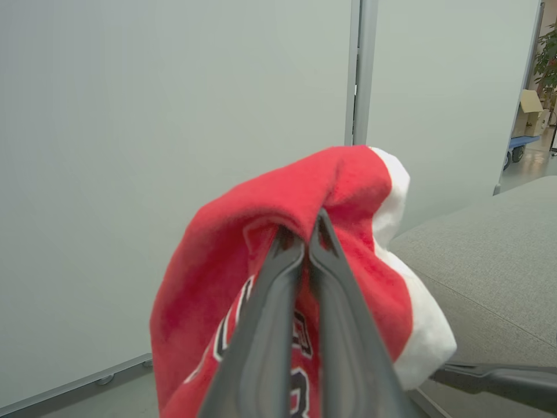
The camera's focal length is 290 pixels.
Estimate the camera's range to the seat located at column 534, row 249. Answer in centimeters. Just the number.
49.0
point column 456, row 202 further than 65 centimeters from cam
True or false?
true
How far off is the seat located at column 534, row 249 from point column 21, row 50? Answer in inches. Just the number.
35.3
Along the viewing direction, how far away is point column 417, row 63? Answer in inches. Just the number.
31.0
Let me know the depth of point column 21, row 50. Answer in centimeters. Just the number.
38.8
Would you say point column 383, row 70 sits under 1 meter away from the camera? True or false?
true
